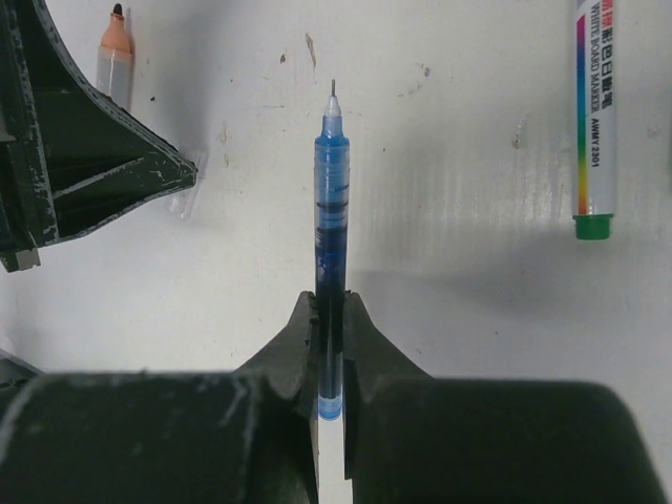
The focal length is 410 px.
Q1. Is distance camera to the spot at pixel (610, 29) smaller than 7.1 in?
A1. Yes.

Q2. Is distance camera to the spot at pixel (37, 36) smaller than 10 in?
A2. Yes.

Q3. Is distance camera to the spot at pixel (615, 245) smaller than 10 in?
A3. Yes.

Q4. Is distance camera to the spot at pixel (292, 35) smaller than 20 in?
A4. Yes.

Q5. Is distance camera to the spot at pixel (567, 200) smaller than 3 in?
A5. No.

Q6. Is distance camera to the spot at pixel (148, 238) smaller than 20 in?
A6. Yes.

